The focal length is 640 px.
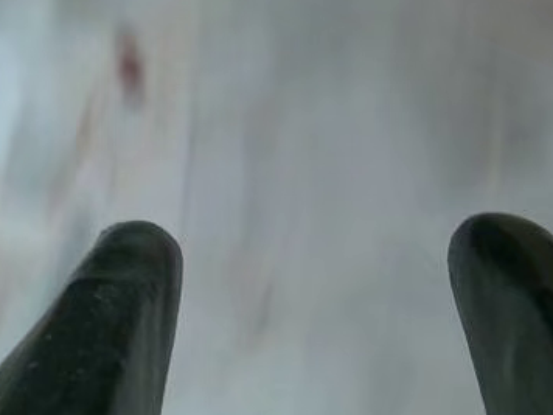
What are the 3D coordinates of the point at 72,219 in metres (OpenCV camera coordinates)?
(-0.303, 0.018, 0.929)

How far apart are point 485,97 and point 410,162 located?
0.528 ft

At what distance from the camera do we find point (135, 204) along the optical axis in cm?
93.0

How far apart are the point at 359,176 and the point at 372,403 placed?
313 millimetres

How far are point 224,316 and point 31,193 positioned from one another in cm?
37.3

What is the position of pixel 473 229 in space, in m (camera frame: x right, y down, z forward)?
(0.032, 0.004, 0.102)

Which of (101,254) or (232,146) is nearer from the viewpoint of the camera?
(101,254)

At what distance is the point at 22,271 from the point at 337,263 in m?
0.450

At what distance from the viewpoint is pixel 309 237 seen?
869 millimetres

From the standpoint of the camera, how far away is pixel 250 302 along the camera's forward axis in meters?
0.840

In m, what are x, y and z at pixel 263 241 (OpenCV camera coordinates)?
(-0.019, 0.047, 0.875)

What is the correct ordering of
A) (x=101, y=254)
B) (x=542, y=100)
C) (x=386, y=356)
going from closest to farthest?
(x=101, y=254)
(x=386, y=356)
(x=542, y=100)

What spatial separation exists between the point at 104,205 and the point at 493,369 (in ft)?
2.932

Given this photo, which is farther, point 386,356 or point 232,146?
point 232,146

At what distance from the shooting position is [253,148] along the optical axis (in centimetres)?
95.0

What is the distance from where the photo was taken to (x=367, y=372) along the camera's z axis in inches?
30.94

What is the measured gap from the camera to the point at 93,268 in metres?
0.079

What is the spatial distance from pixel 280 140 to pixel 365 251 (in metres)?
0.222

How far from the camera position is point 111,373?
2.44 inches

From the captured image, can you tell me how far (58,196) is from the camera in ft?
3.132

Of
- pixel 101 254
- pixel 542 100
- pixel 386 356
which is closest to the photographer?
pixel 101 254

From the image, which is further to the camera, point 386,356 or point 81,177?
point 81,177

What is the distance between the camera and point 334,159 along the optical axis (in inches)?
36.13
